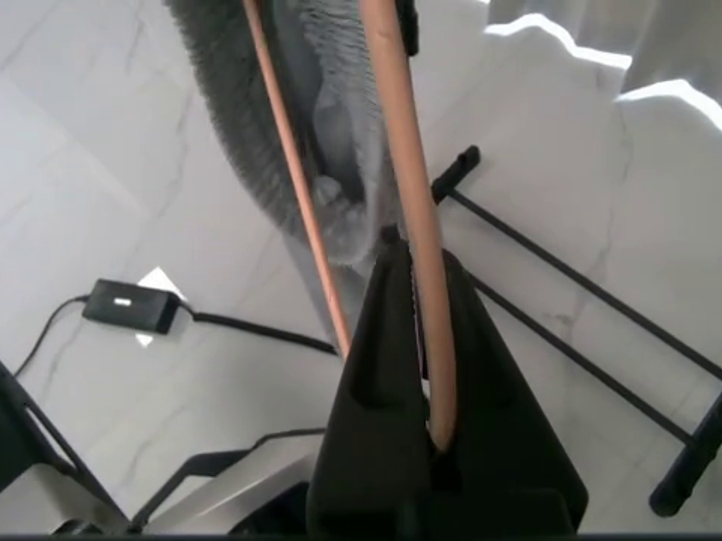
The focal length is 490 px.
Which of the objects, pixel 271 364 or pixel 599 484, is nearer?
pixel 599 484

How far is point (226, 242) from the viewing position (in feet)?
4.010

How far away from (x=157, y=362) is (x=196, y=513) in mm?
493

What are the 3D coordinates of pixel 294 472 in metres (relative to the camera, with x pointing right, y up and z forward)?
(-0.100, -0.304, 0.727)

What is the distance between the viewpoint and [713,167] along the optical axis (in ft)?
3.483

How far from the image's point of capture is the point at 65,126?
4.961 ft

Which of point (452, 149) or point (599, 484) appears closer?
point (599, 484)

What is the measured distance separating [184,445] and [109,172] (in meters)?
0.826

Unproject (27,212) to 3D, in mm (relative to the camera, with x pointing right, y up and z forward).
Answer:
(-955, 166, 1397)

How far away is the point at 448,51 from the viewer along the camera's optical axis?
1337 mm

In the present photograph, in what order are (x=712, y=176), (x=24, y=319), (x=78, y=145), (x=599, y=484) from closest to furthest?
(x=599, y=484), (x=712, y=176), (x=24, y=319), (x=78, y=145)

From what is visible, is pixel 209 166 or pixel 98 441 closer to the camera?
pixel 98 441

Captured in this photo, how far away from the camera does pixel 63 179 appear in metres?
1.422

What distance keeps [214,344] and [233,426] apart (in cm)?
19.2

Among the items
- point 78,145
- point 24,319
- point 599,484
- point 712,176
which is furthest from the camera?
point 78,145

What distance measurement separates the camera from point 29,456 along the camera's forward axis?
358 mm

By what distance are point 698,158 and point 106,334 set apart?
1.453 metres

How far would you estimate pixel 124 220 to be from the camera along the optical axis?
4.313 feet

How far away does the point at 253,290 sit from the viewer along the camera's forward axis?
3.787ft

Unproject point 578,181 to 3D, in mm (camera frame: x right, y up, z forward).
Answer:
(506, 208, 1110)

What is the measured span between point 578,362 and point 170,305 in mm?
909

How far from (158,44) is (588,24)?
1.299m

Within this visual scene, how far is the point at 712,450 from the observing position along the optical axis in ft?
2.677
